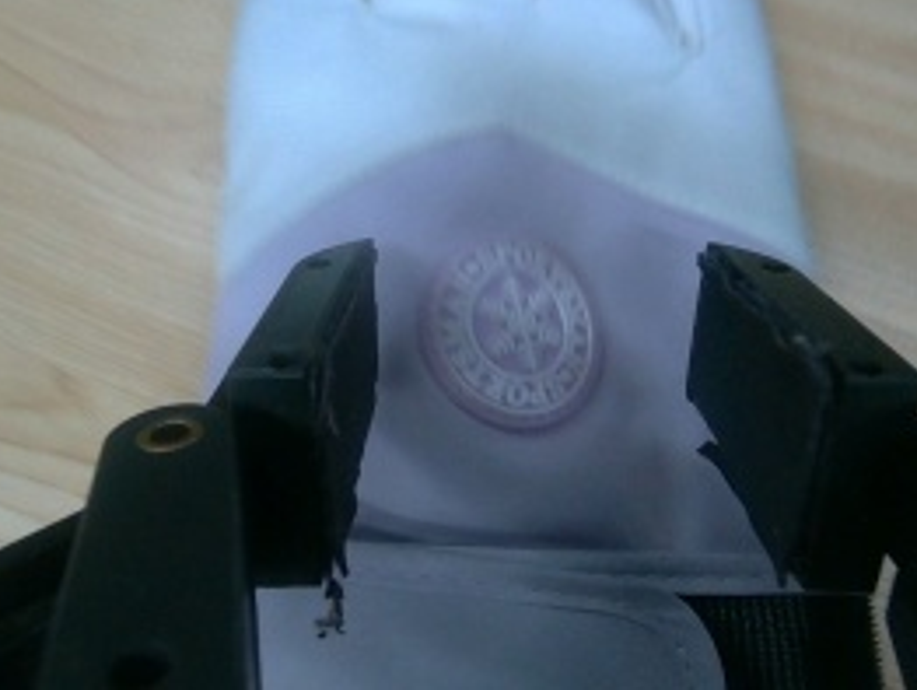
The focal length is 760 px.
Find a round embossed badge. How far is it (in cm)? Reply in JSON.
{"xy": [509, 327], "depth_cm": 10.4}
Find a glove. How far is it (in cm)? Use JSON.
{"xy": [509, 113], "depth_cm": 12.7}
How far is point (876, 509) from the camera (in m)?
0.07
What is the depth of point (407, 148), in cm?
11.3
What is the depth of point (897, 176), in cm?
16.1
